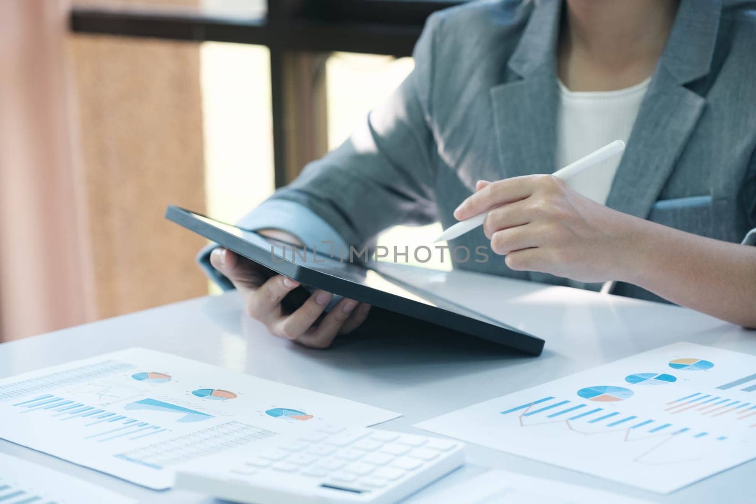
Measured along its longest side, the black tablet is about 9.8 inches.
